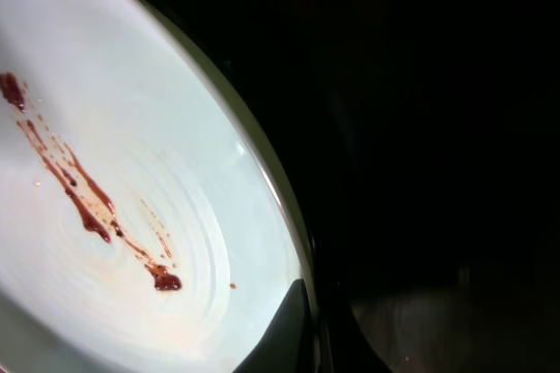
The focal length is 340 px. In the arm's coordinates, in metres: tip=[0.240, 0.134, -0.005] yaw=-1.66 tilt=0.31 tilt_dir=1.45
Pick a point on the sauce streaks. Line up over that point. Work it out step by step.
Sauce streaks: at (86, 202)
Spot straight below the gripper: (317, 292)
Error right in the picture ≈ -0.082 m
Error up in the picture ≈ 0.019 m
Picture right, in the arm's axes = (cos(yaw), sin(yaw)) = (cos(-1.66), sin(-1.66)) = (-0.089, -0.996)
Picture up, in the arm's axes = (-sin(yaw), cos(yaw)) = (0.996, -0.089)
Move = error right × picture right + error up × picture up = -0.082 × (-0.089, -0.996) + 0.019 × (0.996, -0.089) = (0.026, 0.080) m
Goal = tip + move = (0.240, 0.134) + (0.026, 0.080) = (0.266, 0.214) m
Distance to move = √(0.026² + 0.080²) = 0.084 m
Lined up before moving (within 0.02 m)? 0.084 ≥ 0.02, so no
